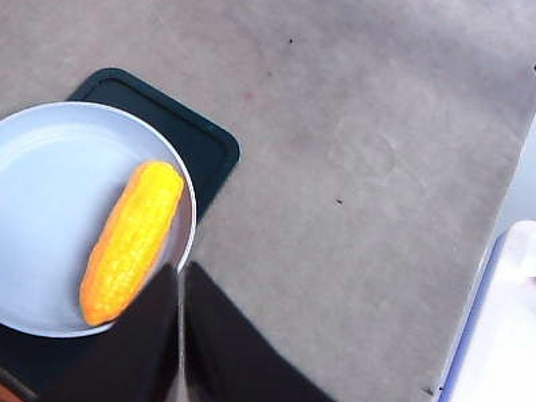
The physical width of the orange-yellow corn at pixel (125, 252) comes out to 4.5 centimetres.
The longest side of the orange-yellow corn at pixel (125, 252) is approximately 14.1 centimetres.
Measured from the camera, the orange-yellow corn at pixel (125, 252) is 46.5 centimetres away.
